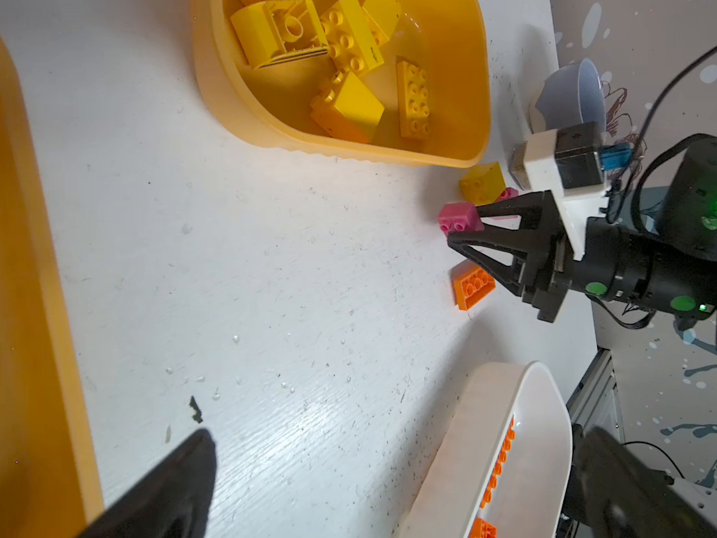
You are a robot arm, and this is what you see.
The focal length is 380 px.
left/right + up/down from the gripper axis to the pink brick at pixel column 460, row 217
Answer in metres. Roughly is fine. Shift 0.06 m right and 0.05 m down.
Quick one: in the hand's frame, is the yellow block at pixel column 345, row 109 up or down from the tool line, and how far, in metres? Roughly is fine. The gripper should go 0.04 m up.
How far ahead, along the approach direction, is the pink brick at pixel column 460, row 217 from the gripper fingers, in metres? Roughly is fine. The pink brick at pixel column 460, row 217: 0.24 m.
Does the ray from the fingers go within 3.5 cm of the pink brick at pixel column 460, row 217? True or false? False.
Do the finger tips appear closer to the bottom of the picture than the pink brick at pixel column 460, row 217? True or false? True.
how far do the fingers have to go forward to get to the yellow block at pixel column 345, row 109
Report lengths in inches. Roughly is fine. Around 8 in to go.
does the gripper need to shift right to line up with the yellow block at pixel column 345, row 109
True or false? False.
